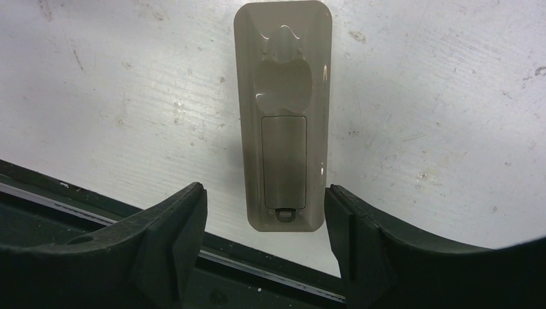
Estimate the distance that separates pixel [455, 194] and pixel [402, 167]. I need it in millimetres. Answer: 42 mm
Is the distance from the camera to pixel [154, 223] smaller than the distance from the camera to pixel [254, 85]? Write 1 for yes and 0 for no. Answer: 1
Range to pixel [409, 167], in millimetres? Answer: 176 mm
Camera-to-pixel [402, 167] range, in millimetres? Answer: 176 mm
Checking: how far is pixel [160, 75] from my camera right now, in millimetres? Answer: 165 mm
